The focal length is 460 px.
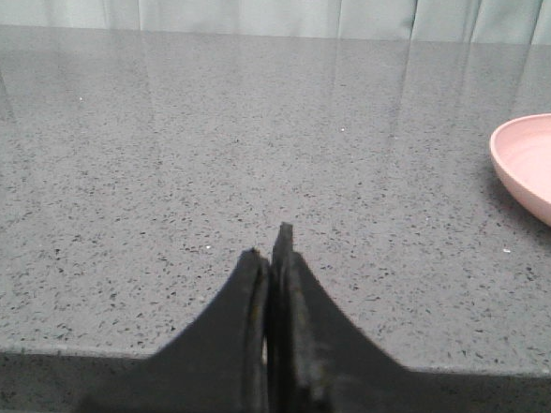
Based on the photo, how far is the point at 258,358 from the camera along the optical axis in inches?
3.36

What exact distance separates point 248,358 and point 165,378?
0.048 feet

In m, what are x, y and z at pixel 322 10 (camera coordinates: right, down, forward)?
(0.074, -0.307, 0.706)

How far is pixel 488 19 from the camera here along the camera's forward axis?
706 millimetres

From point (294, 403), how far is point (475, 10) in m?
0.773

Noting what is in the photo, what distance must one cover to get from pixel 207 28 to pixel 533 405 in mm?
686

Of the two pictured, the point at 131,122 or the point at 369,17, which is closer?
the point at 131,122

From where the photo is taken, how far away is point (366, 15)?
27.80 inches

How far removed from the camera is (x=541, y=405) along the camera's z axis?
18.3 cm

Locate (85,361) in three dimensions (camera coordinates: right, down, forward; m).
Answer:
(-0.073, 0.060, 0.183)

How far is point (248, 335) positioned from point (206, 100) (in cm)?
39.0

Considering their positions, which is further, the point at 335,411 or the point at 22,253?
the point at 22,253

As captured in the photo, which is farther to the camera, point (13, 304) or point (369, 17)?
point (369, 17)

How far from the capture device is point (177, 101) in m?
0.439

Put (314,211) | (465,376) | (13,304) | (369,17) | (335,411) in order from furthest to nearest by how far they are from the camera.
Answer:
1. (369,17)
2. (314,211)
3. (13,304)
4. (465,376)
5. (335,411)

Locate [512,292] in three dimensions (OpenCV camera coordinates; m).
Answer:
(0.109, 0.040, 0.217)

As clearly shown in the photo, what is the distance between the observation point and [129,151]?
1.114 feet

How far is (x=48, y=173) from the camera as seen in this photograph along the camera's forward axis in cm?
30.7

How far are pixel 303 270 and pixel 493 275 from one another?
0.157 metres

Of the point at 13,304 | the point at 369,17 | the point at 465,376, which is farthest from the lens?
the point at 369,17

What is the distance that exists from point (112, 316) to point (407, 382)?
16.1 centimetres

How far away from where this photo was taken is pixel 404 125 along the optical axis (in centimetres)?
39.9

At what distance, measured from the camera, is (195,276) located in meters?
0.221
